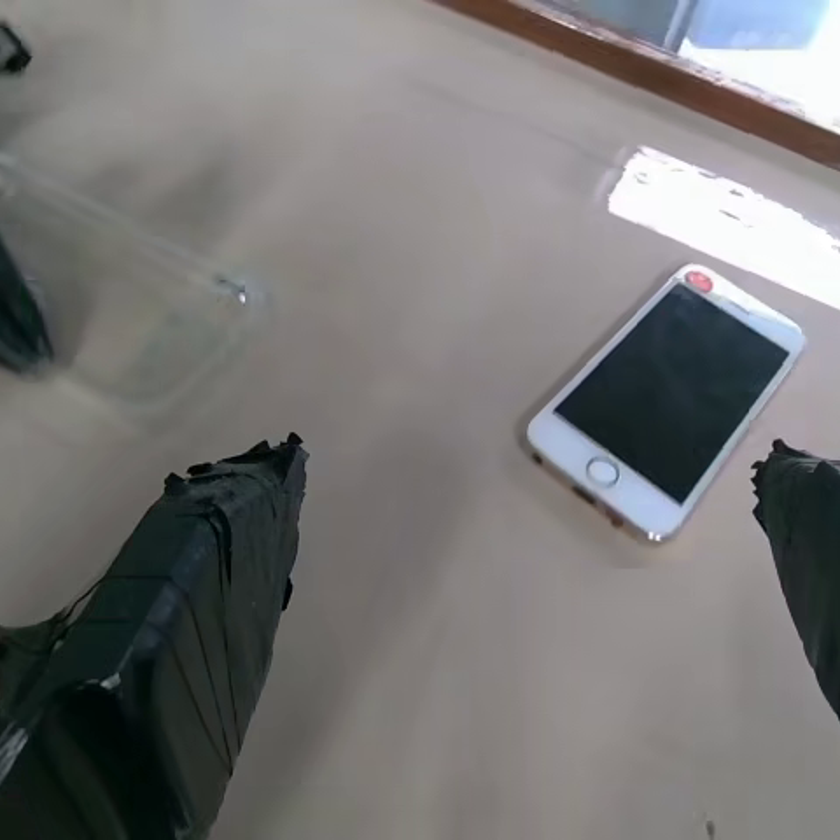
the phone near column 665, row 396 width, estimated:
5.3 cm
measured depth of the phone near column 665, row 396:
22.4 cm
